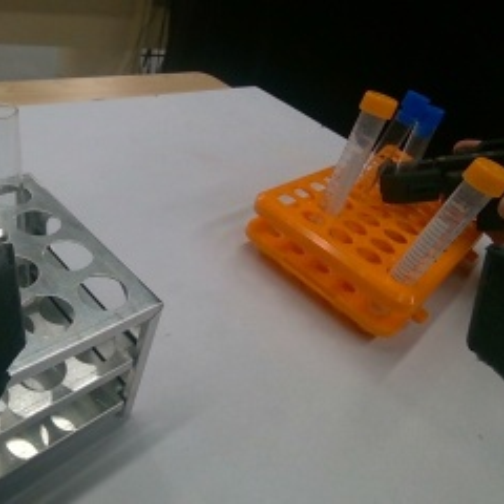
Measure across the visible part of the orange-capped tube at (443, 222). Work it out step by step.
Real span: about 8.1 cm
Edge pixels: (392, 274), (499, 167)
Span in pixels = sqrt((499 - 392)^2 + (274 - 167)^2) = 151 px
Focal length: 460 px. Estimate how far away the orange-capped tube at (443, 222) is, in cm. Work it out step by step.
Depth = focal length * real span / span in pixels = 460 * 8.1 / 151 = 24.7 cm
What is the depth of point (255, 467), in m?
0.213
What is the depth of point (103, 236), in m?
0.315
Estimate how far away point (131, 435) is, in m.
0.209
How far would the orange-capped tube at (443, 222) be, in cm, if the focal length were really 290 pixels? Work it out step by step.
Depth = focal length * real span / span in pixels = 290 * 8.1 / 151 = 15.6 cm
